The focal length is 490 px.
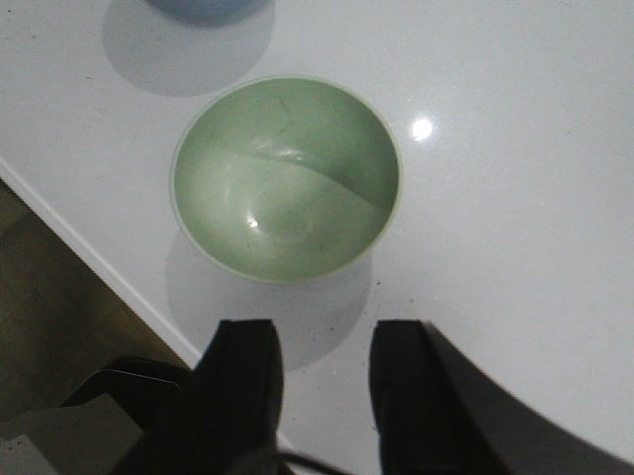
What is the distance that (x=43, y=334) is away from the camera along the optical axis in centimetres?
104.0

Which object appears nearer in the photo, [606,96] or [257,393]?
[257,393]

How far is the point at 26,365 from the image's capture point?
1019mm

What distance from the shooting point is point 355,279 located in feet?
1.044

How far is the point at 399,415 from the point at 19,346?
3.817 feet

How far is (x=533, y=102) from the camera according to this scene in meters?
0.362

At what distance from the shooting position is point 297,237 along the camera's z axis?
1.034ft

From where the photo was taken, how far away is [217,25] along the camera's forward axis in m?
0.388

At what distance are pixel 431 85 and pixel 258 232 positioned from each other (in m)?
0.174

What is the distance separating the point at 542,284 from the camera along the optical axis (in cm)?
31.6

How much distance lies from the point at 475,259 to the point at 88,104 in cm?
29.9

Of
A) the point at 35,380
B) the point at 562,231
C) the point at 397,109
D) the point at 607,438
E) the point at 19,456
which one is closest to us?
the point at 607,438

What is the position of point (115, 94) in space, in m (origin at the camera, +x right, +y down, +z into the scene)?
(-0.149, -0.099, 0.368)

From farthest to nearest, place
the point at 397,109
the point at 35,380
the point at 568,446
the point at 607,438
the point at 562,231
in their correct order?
the point at 35,380 > the point at 397,109 > the point at 562,231 > the point at 607,438 > the point at 568,446

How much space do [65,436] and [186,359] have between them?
507mm

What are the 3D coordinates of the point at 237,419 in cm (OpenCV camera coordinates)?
(-1.2, 3.2, 8.0)

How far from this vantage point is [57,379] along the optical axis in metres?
1.009

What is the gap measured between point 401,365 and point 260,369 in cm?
2.7

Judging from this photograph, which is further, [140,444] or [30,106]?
[30,106]

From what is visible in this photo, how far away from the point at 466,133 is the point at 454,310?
0.130m

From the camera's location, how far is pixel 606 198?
0.335 m

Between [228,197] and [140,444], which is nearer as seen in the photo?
[140,444]

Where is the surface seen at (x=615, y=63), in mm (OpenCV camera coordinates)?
(228, -123, 372)
